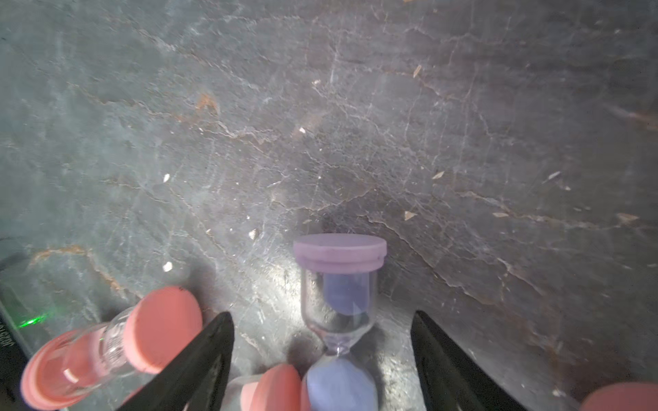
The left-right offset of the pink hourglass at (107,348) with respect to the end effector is 13 cm left.
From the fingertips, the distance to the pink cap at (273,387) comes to 4 cm.
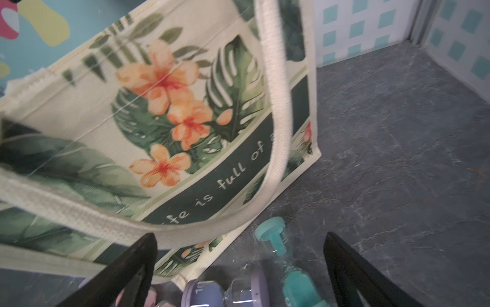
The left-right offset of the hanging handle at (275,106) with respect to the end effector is 3 cm right.
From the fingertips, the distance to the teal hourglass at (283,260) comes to 17 cm.
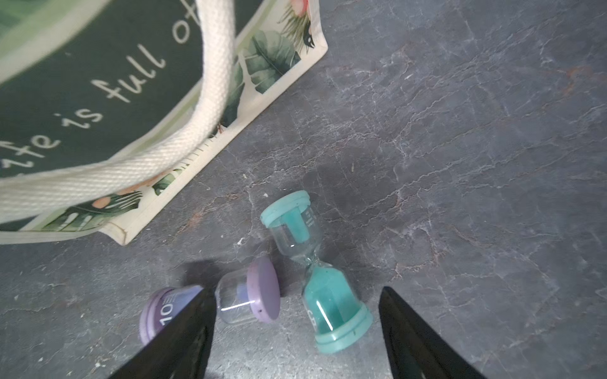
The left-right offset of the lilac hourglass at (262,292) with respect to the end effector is 3 cm left.
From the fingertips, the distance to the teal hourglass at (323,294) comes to 6 cm.
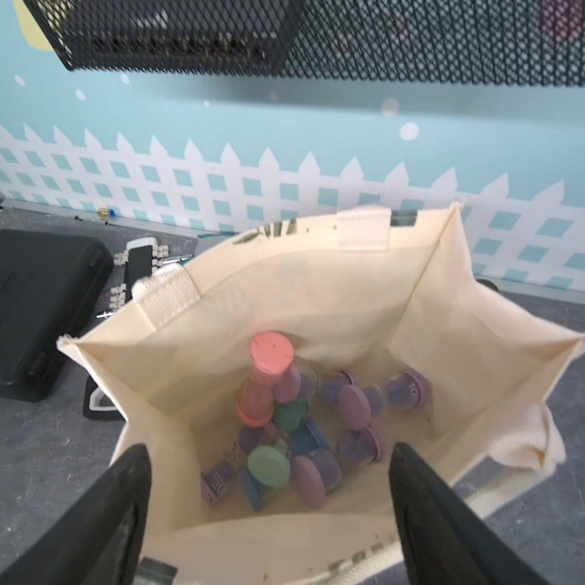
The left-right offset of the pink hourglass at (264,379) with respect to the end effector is 1 cm left.
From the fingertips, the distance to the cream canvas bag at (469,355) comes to 22 cm.
